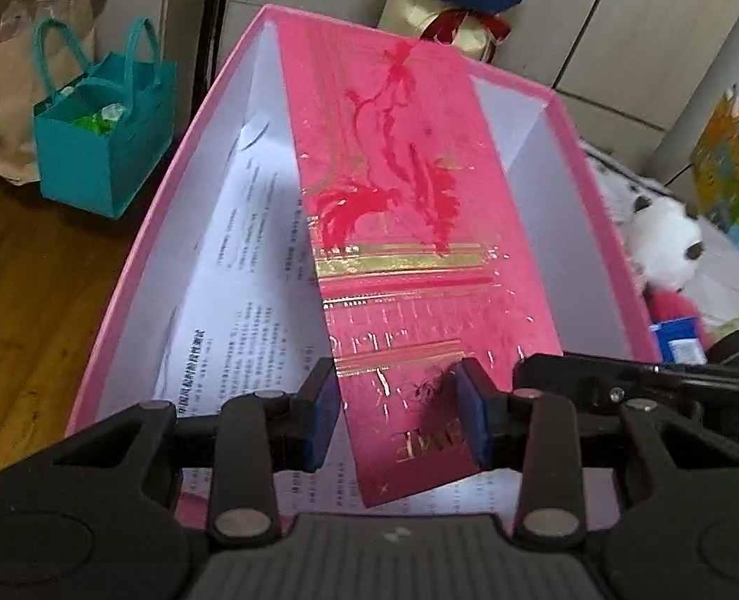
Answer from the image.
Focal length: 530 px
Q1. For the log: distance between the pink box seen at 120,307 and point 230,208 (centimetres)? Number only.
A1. 18.8

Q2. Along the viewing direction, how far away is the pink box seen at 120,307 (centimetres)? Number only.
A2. 14.5

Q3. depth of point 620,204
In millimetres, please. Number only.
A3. 490

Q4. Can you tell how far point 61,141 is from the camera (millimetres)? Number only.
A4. 756

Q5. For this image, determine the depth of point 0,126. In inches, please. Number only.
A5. 30.8

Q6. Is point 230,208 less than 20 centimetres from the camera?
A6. No.

